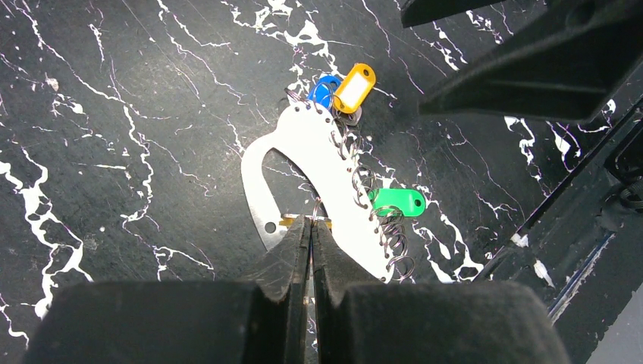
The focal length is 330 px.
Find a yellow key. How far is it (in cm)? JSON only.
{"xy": [358, 83], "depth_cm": 26.1}
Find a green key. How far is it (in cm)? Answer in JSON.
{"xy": [405, 199], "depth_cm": 25.9}
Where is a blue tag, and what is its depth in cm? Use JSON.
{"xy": [320, 96], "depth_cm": 25.3}
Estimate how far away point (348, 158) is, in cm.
24.9
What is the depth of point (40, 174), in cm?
20.5
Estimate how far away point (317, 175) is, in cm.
24.4
